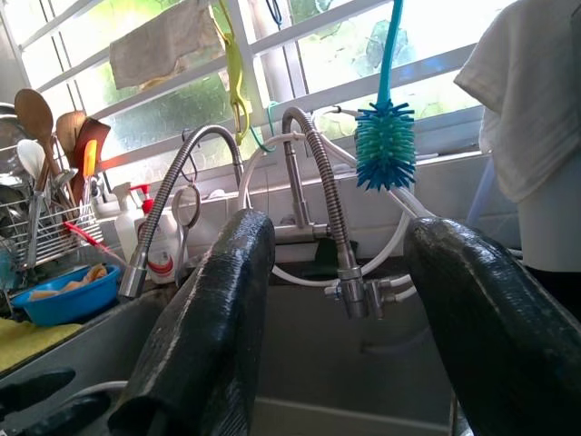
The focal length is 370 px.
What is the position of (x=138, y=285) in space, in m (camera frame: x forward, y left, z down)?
(0.400, 0.165, 0.080)

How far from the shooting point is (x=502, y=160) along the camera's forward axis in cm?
30.1

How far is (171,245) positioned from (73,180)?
0.307 m

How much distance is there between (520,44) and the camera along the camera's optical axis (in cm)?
28.5

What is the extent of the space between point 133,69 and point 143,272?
1.565 feet

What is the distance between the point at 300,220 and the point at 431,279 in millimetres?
449

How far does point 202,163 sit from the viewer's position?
0.742 metres

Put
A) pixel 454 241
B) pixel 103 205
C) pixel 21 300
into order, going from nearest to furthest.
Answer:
pixel 454 241 → pixel 21 300 → pixel 103 205

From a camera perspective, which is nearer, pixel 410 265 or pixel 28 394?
pixel 410 265

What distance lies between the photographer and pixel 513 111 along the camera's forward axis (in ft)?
0.958

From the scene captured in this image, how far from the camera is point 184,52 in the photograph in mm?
636

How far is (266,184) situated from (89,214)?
0.464 m

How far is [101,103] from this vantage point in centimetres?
83.0

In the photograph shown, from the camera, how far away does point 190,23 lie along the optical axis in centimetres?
61.8

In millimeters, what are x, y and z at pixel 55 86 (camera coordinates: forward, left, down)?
(853, 549, -302)

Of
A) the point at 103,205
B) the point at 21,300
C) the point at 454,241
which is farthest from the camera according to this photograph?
the point at 103,205

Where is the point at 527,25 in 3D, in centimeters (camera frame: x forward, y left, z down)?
(28.1, -19.0, -14.8)

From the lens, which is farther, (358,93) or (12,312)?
(12,312)

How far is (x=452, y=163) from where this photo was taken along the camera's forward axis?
44.8 centimetres

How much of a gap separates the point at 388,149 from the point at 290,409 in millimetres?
469

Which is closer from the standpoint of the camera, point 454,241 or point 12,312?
point 454,241

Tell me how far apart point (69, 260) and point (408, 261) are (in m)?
0.867

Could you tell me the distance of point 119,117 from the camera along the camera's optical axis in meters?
0.841
